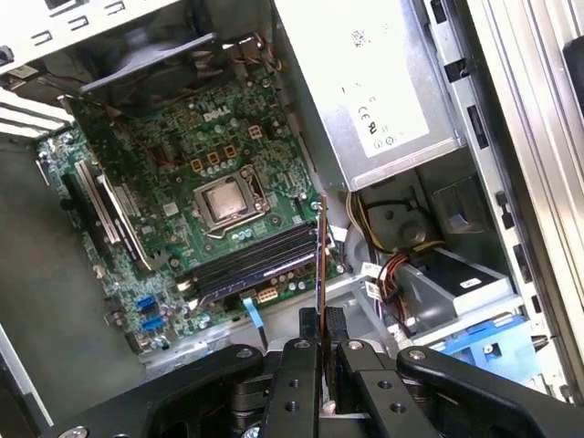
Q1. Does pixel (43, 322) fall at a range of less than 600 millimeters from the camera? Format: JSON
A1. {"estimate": true}

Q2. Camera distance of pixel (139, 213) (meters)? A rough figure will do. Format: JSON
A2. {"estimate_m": 0.32}

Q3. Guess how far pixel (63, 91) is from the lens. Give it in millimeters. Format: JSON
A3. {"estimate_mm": 281}

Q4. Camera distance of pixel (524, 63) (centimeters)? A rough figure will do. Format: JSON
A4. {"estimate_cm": 21}

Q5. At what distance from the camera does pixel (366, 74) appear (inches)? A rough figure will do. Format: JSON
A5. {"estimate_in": 9}

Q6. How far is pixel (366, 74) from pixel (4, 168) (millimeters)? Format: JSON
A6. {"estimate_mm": 319}

